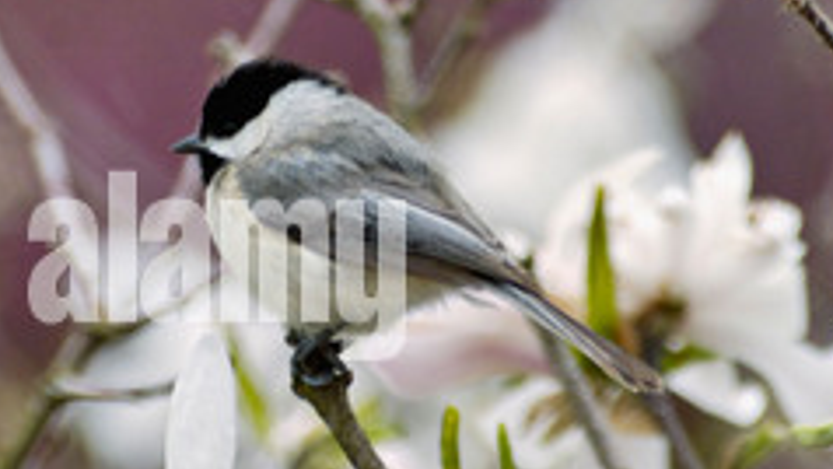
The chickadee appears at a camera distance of 69cm.
